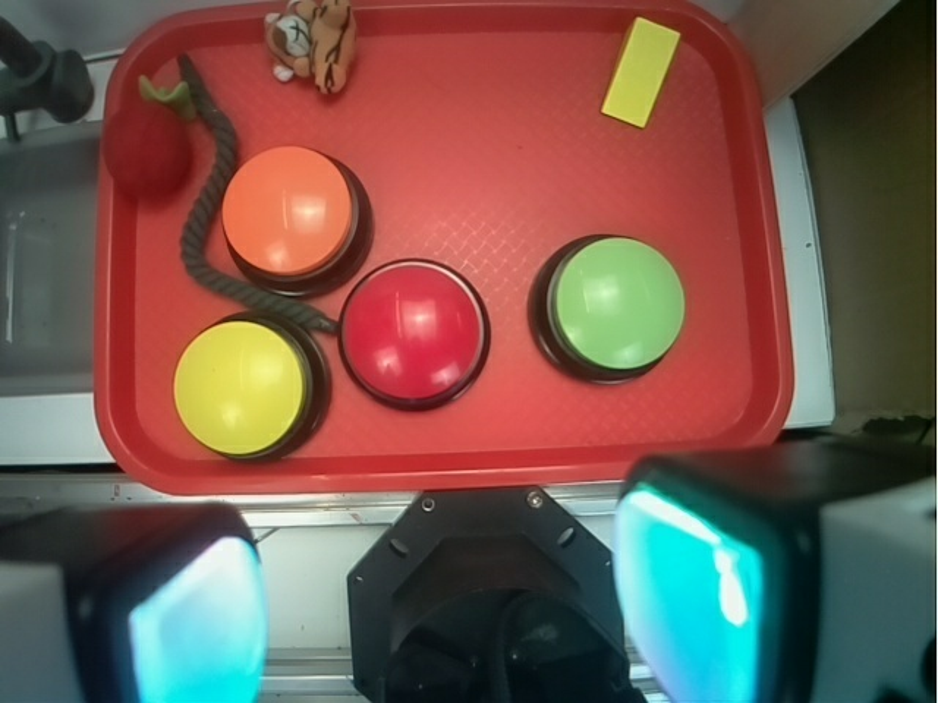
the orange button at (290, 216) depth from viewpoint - 25 cm
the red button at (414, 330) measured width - 8 cm
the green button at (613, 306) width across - 7 cm
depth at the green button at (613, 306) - 26 cm
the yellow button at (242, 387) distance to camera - 23 cm
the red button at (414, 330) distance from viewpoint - 25 cm
